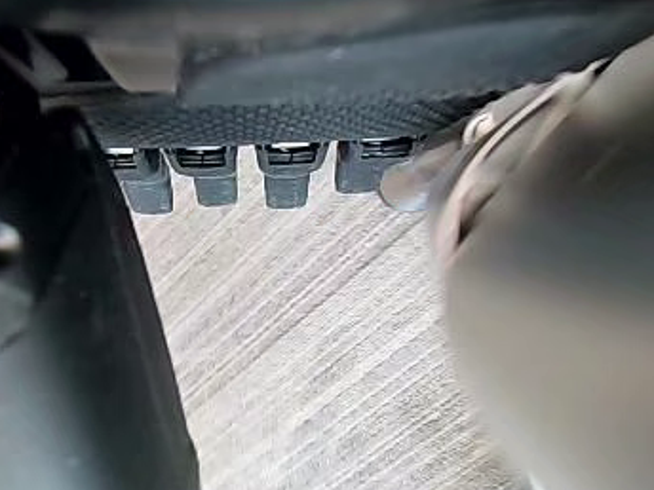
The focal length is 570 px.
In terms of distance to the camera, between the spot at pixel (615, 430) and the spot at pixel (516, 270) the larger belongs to the spot at pixel (516, 270).
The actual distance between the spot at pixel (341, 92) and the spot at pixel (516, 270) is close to 82 mm.
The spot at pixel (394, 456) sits 620 mm from the camera.
